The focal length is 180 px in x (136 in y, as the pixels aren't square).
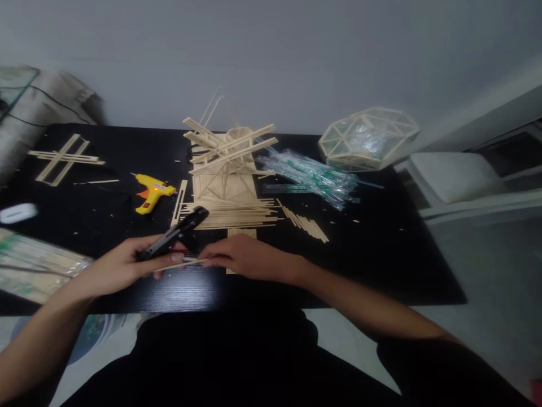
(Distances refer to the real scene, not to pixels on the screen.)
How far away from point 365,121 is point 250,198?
1.046ft

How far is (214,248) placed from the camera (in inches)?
10.16

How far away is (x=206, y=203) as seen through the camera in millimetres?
391

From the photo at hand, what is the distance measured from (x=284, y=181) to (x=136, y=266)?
0.399m

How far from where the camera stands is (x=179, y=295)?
458mm

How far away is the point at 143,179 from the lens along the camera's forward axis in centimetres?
37.0

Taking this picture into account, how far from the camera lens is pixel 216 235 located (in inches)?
14.96

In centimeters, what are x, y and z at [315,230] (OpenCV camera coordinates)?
(9.4, 8.1, 44.5)

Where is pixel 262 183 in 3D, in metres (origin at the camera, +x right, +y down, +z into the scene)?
(-0.027, -0.068, 0.466)

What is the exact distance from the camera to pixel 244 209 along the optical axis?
407 millimetres

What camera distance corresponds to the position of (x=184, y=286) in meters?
0.473

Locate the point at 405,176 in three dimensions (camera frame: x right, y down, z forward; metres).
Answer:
(0.928, -0.255, 1.547)

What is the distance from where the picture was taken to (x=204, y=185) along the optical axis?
16.38 inches

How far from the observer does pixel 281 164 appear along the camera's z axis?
48.7 cm

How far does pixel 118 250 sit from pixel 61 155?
387 millimetres
